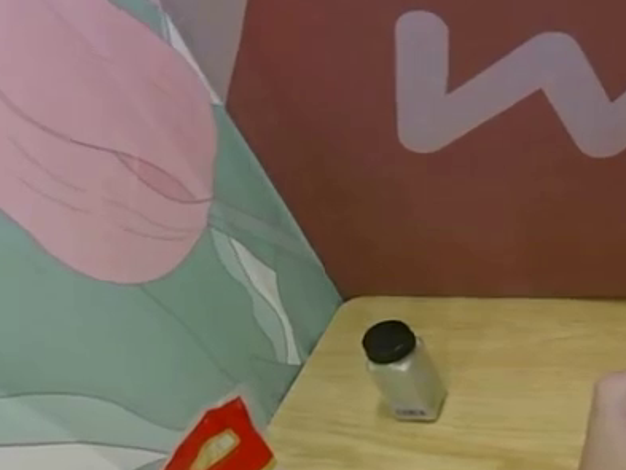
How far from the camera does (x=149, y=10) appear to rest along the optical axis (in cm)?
65.0

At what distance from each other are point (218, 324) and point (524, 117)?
32.7cm

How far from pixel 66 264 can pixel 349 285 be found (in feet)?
1.137

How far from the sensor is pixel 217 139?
703mm

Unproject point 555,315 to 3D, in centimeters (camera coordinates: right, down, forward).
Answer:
(23.8, 8.8, 72.0)

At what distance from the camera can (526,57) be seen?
1.796 feet

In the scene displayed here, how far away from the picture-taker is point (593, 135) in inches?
22.26

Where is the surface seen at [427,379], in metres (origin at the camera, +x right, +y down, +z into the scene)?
(0.096, 0.138, 0.643)

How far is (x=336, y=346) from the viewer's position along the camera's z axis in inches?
31.54

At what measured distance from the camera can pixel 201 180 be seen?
0.673 metres

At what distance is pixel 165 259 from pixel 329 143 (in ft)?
0.588

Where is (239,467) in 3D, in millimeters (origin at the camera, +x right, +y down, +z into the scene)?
(-46, 168, 508)

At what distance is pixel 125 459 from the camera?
615mm

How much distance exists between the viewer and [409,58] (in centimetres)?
59.5

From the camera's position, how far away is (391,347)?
0.617m

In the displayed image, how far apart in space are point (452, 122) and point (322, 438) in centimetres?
32.8
